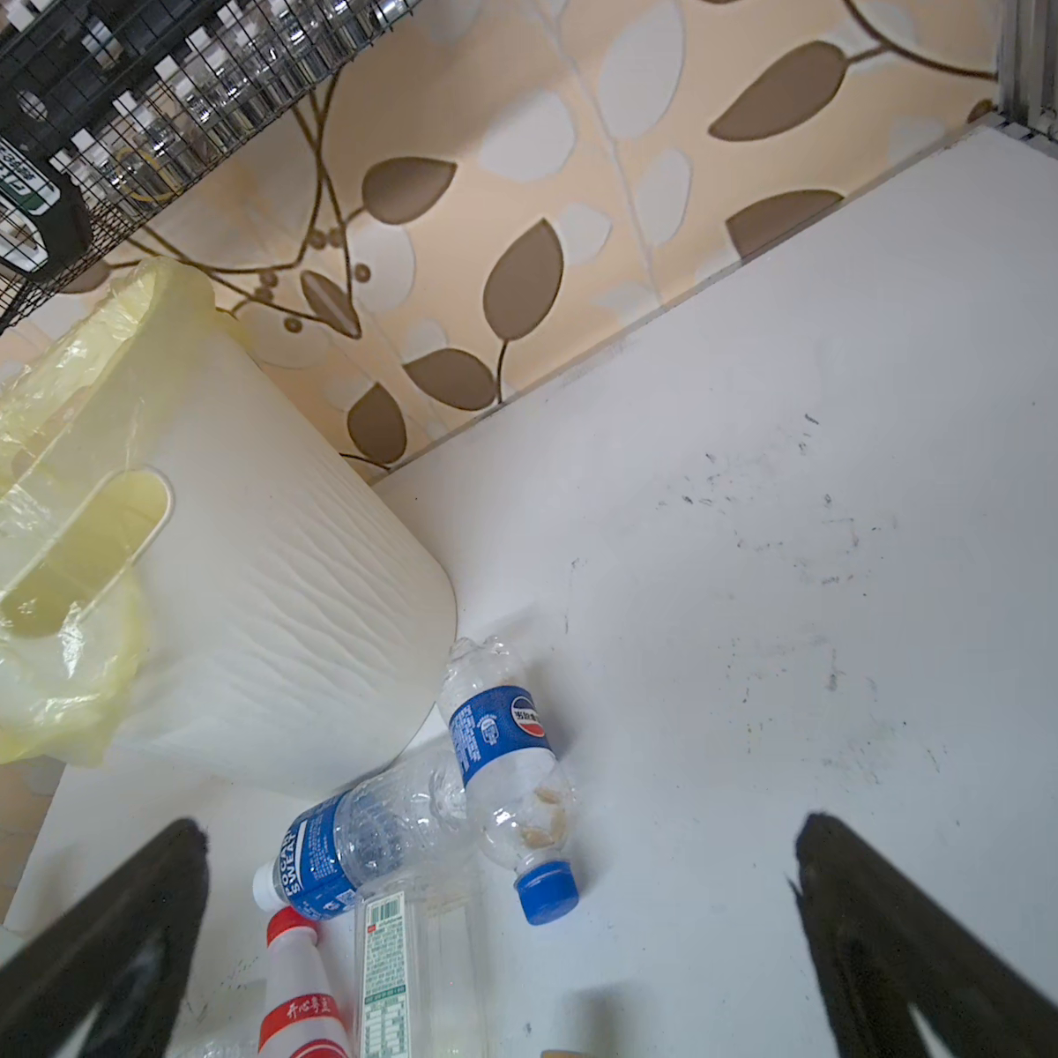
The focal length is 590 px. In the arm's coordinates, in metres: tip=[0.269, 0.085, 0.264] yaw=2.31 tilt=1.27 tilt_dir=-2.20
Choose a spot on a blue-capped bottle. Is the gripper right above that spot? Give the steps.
Blue-capped bottle: at (521, 806)
Going straight down, the gripper lands at: (826, 1014)
Error right in the image ≈ -0.119 m
Error up in the image ≈ 0.087 m
Image right, in the arm's axes = (cos(yaw), sin(yaw)) = (cos(2.31), sin(2.31)) = (-0.674, 0.739)
Image up, in the arm's axes = (-sin(yaw), cos(yaw)) = (-0.739, -0.674)
Move = error right × image right + error up × image up = -0.119 × (-0.674, 0.739) + 0.087 × (-0.739, -0.674) = (0.016, -0.147) m
New position = tip + move = (0.269, 0.085) + (0.016, -0.147) = (0.285, -0.062) m
Length of the move = √(0.016² + (-0.147)²) = 0.148 m
Lined up (within 0.02 m)? 0.148 ≥ 0.02, so no
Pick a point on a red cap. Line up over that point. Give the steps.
Red cap: at (286, 920)
Going straight down, the gripper lands at: (826, 1014)
Error right in the image ≈ -0.313 m
Error up in the image ≈ 0.057 m
Image right, in the arm's axes = (cos(yaw), sin(yaw)) = (cos(2.31), sin(2.31)) = (-0.674, 0.739)
Image up, in the arm's axes = (-sin(yaw), cos(yaw)) = (-0.739, -0.674)
Move = error right × image right + error up × image up = -0.313 × (-0.674, 0.739) + 0.057 × (-0.739, -0.674) = (0.169, -0.270) m
New position = tip + move = (0.269, 0.085) + (0.169, -0.270) = (0.438, -0.185) m
Length of the move = √(0.169² + (-0.270)²) = 0.319 m
Lined up to begin with (within 0.02 m)? 0.319 ≥ 0.02, so no
